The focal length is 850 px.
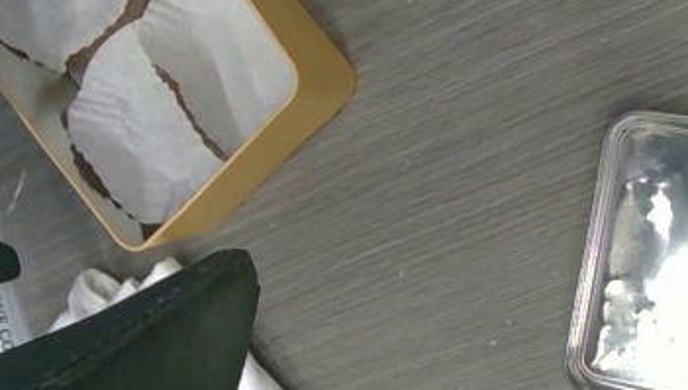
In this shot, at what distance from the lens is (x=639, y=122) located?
1.074 ft

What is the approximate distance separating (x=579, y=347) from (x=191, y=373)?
0.255m

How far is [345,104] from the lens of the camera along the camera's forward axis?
0.386 meters

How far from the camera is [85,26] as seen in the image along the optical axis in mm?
427

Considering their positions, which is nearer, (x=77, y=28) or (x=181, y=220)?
(x=181, y=220)

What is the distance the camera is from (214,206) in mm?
393

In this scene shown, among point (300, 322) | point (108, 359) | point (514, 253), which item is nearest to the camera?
point (108, 359)

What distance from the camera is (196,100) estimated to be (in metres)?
0.396

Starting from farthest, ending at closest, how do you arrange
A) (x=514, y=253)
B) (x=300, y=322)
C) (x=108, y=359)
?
1. (x=300, y=322)
2. (x=514, y=253)
3. (x=108, y=359)

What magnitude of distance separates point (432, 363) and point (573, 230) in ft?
0.295

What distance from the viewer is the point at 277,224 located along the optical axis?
1.341 feet

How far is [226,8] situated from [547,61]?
14.7 cm

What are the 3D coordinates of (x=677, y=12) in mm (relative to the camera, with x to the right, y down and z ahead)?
(132, -72, 317)

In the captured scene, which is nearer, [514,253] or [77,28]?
[514,253]

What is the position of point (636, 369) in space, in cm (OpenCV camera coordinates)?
(12.2, 7.3, 34.0)

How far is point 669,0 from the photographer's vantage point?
0.318 meters

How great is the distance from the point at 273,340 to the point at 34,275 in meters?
0.141

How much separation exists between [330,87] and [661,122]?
0.451ft

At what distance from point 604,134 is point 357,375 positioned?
0.525 feet

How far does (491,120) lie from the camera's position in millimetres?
357

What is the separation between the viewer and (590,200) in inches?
13.45

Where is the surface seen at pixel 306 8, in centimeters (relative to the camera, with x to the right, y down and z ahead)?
(-1.5, -8.2, 38.2)
